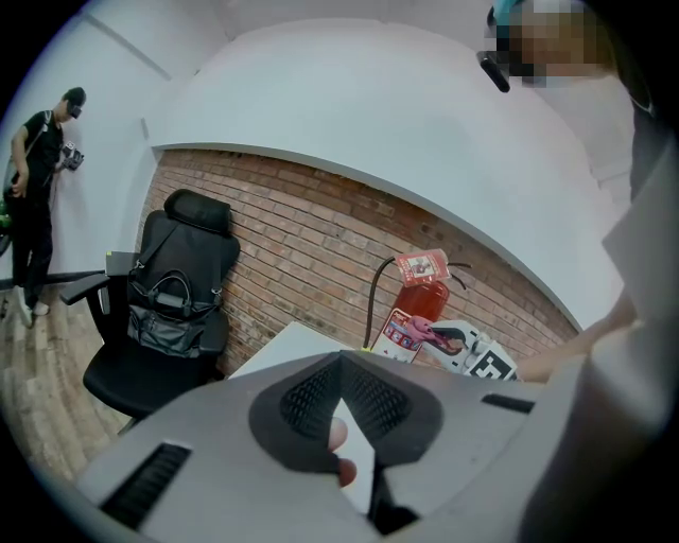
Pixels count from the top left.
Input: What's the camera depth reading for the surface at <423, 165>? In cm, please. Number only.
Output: 49.2
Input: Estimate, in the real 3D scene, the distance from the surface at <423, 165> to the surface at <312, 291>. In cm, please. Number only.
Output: 69.3
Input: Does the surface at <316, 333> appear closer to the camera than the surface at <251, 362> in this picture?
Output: No.
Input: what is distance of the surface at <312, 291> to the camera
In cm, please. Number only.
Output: 72.2
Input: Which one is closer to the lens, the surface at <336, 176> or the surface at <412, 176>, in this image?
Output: surface at <412, 176>
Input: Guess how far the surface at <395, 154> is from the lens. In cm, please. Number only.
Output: 50.2
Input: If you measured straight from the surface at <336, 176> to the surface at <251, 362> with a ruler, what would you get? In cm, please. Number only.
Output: 79.9
